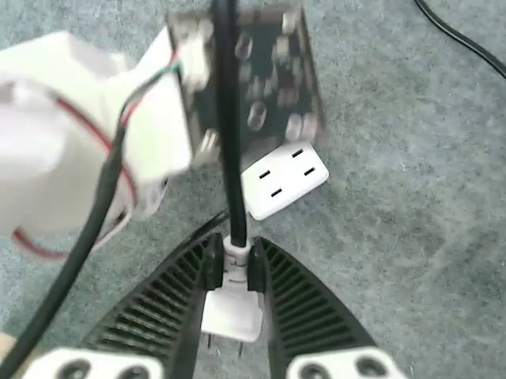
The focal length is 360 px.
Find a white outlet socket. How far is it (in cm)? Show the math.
Position in the image: (284, 180)
Edge pixels: (265, 155), (294, 200)
Size in the image = sqrt((294 - 265)^2 + (200 - 155)^2) = 54 px
Real size: about 3.0 cm
Distance from the camera = focal length * real size / size in the image = 360 * 3.0 / 54 = 20.0 cm
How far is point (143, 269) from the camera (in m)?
0.220
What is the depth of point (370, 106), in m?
0.216
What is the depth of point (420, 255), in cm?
20.9
